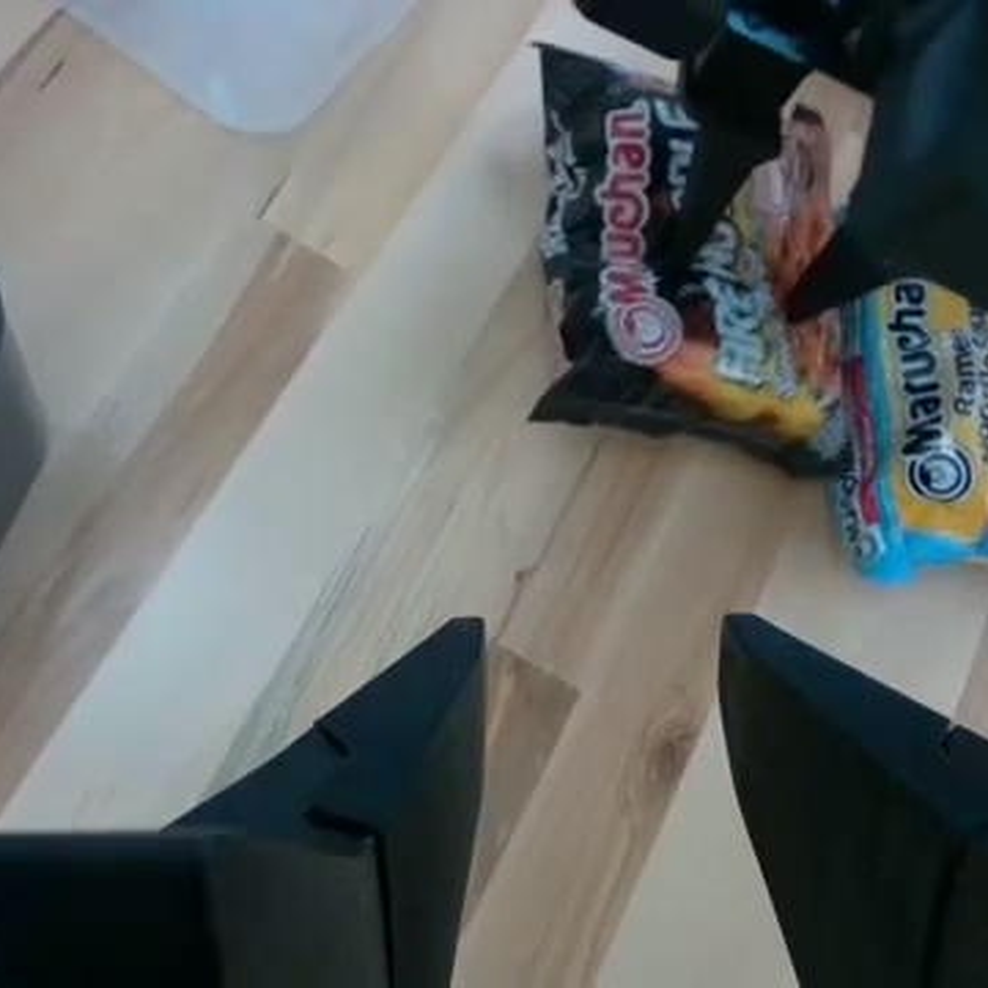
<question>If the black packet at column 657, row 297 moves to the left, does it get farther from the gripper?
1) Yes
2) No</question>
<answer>2</answer>
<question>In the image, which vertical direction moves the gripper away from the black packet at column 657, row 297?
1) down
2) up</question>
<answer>1</answer>
